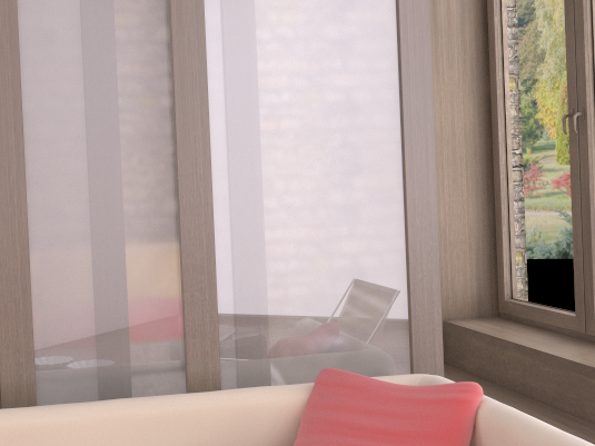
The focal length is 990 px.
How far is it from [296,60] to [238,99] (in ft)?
0.70

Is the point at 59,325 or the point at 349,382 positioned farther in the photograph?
the point at 59,325

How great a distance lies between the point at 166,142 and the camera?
2.90m

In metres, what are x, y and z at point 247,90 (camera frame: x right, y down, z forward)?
(-0.15, -0.39, 2.91)

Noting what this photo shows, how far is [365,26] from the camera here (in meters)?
3.00

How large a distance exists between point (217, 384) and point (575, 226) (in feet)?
8.58

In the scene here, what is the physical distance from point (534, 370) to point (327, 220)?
7.07 ft

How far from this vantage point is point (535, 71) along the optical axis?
17.2 feet

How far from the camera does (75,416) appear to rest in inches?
101

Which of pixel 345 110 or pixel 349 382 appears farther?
pixel 345 110

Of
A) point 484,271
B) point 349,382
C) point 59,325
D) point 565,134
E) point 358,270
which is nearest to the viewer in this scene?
point 349,382

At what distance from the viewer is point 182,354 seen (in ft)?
9.63

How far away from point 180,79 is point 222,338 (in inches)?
30.4

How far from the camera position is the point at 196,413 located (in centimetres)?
264

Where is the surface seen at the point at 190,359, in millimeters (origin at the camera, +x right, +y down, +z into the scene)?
(-313, 401, 2879)

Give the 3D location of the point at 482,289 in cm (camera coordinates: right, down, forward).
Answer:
(105, 38, 577)

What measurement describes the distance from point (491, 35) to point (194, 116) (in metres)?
3.21

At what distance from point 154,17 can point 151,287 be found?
0.80 metres

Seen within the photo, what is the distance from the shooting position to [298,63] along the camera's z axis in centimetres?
295

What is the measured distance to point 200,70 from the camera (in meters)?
2.86

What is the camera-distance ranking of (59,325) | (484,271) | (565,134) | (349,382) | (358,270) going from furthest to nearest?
(484,271) > (565,134) > (358,270) > (59,325) > (349,382)

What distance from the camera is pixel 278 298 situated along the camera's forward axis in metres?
2.96

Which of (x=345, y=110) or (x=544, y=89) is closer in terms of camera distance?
(x=345, y=110)
